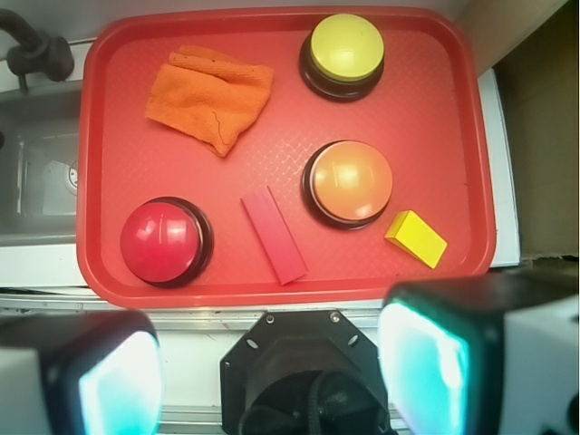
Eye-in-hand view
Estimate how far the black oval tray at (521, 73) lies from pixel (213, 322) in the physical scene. I can't spot any black oval tray.
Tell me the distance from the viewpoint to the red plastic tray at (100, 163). Roughly 0.301 m.
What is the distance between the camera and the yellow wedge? Roughly 0.282 m.
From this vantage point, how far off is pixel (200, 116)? Roughly 0.304 m.
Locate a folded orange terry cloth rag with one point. (209, 106)
